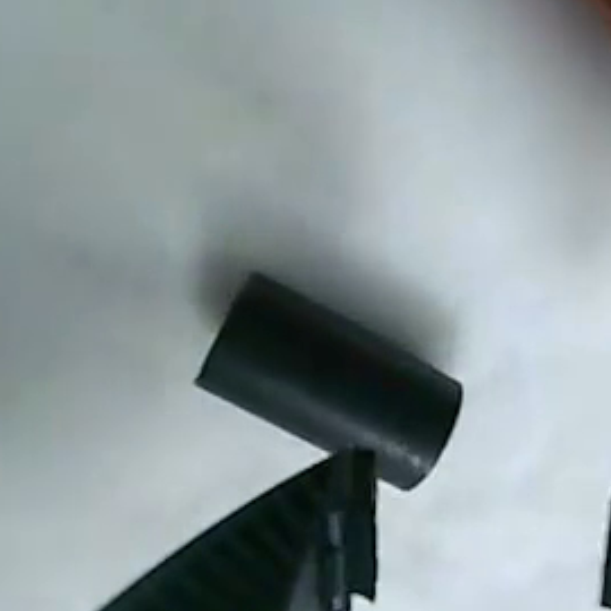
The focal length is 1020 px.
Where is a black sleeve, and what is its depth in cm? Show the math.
Pixel: (329, 381)
Edge pixels: (223, 327), (449, 440)
Size in the image = √((449 - 223)² + (440 - 327)²) = 253 px
Real size ≈ 3.3 cm
Depth = focal length · real size / size in the image = 1020 · 3.3 / 253 = 13.3 cm
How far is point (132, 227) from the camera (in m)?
0.141
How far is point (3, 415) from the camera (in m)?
0.152
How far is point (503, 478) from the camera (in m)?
0.156
